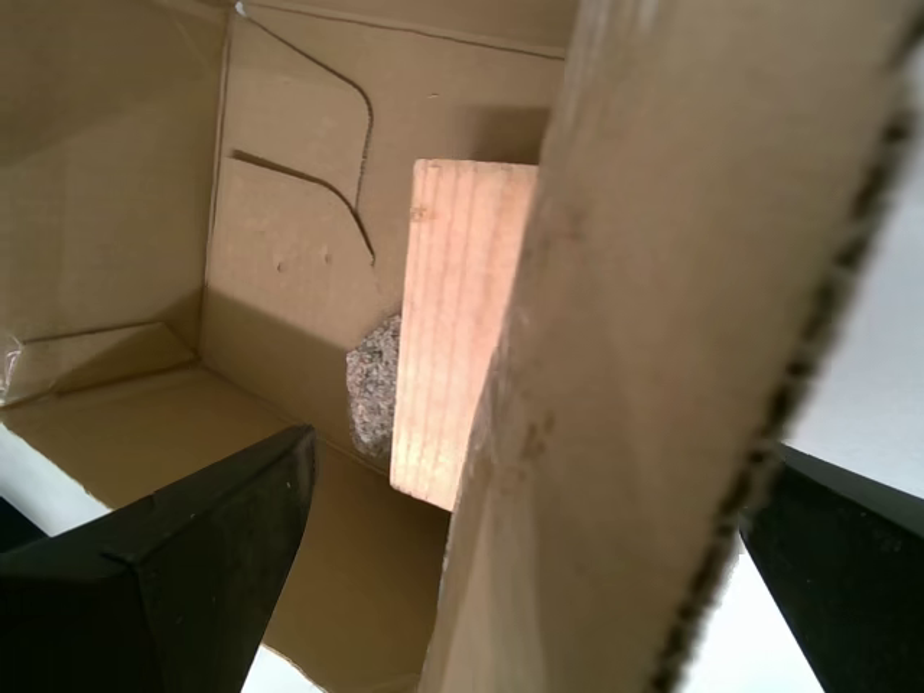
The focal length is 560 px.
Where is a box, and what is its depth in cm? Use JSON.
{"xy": [207, 158], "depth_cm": 28.7}
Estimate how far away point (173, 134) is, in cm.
26.8
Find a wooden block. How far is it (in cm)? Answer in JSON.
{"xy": [469, 205], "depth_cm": 18.2}
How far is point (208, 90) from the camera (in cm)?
27.4
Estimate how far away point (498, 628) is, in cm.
7.8
